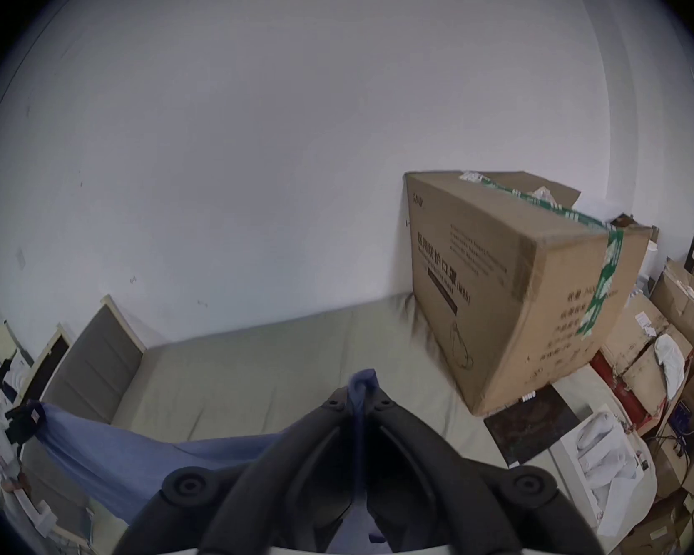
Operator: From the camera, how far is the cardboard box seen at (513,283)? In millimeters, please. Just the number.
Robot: 316
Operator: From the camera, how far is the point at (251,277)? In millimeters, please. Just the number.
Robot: 906
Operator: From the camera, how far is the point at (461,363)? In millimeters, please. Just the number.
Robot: 571
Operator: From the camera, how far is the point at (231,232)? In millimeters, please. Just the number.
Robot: 806
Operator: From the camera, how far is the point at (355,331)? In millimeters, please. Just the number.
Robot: 865
